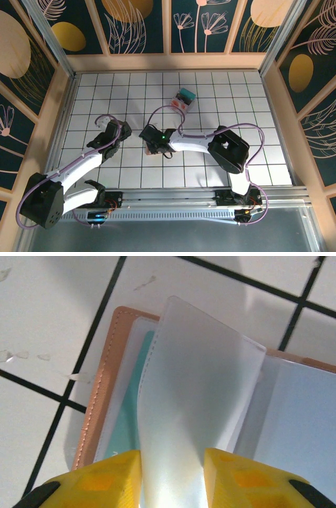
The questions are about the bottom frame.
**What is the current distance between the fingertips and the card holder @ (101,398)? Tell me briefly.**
The distance from the fingertips to the card holder @ (101,398) is 5.2 centimetres.

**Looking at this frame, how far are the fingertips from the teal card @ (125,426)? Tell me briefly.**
From the fingertips, the distance to the teal card @ (125,426) comes to 3.5 centimetres.

